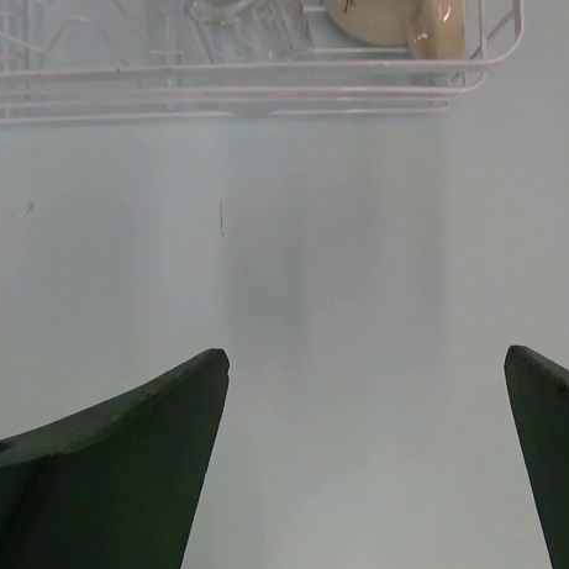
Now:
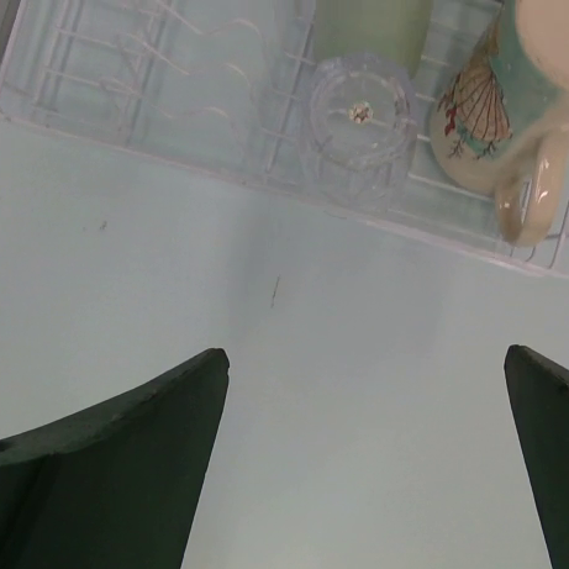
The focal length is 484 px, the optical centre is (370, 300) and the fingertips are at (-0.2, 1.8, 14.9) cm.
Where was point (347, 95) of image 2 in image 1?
out of view
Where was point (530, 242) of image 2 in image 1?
[453, 55]
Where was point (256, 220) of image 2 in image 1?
[177, 150]
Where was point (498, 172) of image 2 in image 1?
[397, 3]
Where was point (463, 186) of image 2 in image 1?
[372, 44]
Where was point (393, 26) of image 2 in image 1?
out of view
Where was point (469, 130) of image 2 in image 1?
out of view
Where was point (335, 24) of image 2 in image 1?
out of view
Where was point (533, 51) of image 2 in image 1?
out of view
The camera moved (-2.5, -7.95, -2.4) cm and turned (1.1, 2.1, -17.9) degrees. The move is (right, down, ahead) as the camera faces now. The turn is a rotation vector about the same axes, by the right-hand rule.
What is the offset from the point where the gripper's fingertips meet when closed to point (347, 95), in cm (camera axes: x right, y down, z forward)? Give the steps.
In image 1: out of view, so can't triangulate
Depth by eye ≈ 26.6 cm
Right of the camera = (x - centre x) · depth / focal length = (347 - 370) · 26.6 / 484 = -1.3 cm
Down from the camera = (y - centre y) · depth / focal length = (95 - 300) · 26.6 / 484 = -11.3 cm
From the fingertips = (right, down, depth) - fingertips = (-1.3, -11.3, 26.6) - (-0.2, 1.8, 14.9) = (-1.1, -13.1, 11.7) cm
Between the fingers? no
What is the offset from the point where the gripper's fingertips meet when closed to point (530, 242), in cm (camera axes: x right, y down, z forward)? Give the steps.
In image 1: (453, 55)
Lens distortion: small
With the camera's turn undone = (453, 55) rotated by (-1.1, -2.1, 17.9) degrees = (503, 102)
Shift in y = 102 - 242 = -140 px
Pixels from centre = 102 - 300 = -198 px
Depth = (focal length · move down - pixels from centre · move ahead) / shift = (484 · (-7.95) - (-198) · (-2.4)) / (-140) = (-3847.8 - 475.2) / (-140) = -4323 / (-140) = 30.9 cm
Right of the camera = (x - centre x) · depth / focal length = (530 - 370) · 30.9 / 484 = 10.2 cm
Down from the camera = (y - centre y) · depth / focal length = (242 - 300) · 30.9 / 484 = -3.7 cm
From the fingertips = (right, down, depth) - fingertips = (10.2, -3.7, 30.9) - (-0.2, 1.8, 14.9) = (10.4, -5.5, 16.0) cm
Between the fingers? no
